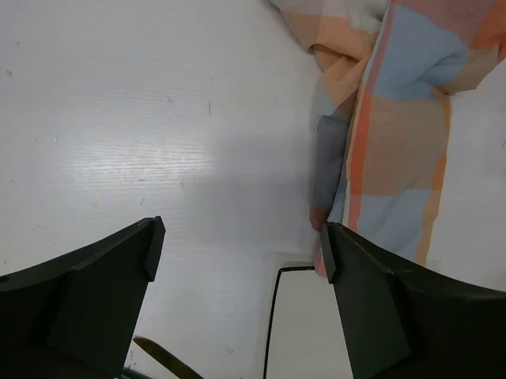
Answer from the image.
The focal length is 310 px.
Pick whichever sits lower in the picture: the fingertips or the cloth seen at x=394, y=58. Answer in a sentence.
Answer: In the picture, the fingertips appear lower than the cloth seen at x=394, y=58.
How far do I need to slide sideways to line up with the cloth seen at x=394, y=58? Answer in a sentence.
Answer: Lining my fingers up with the cloth takes a sideways move of 0.14 m to the right.
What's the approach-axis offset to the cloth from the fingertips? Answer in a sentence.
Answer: Moving straight along its axis, the tool tip reaches the level of the cloth after 0.21 m.
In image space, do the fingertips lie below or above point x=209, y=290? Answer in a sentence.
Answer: In the shot, the fingertips are above point x=209, y=290.
